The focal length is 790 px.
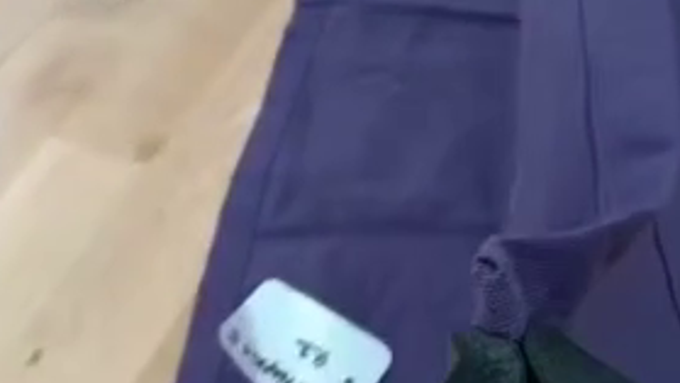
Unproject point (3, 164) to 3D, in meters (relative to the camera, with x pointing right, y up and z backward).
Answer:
(-0.132, 0.010, -0.333)

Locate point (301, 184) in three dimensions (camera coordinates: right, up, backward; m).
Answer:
(-0.014, 0.002, -0.308)

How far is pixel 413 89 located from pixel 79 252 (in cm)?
14.4

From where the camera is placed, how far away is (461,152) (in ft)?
1.006

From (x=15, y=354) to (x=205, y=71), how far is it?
14.0 centimetres

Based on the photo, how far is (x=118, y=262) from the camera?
11.73 inches

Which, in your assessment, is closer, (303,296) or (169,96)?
(303,296)

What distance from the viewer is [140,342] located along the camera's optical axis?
277 millimetres

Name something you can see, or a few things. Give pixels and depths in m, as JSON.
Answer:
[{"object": "small white tag", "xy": [303, 357], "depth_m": 0.266}]

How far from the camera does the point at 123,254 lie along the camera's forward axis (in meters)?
0.300

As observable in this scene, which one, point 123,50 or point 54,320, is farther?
point 123,50

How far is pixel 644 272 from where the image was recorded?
0.267 m

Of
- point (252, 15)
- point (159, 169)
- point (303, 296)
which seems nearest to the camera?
point (303, 296)

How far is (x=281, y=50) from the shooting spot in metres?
0.354

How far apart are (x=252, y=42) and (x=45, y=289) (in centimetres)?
13.8

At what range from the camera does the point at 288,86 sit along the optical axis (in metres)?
0.340

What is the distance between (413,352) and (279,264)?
0.060m

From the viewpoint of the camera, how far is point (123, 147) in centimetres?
33.2
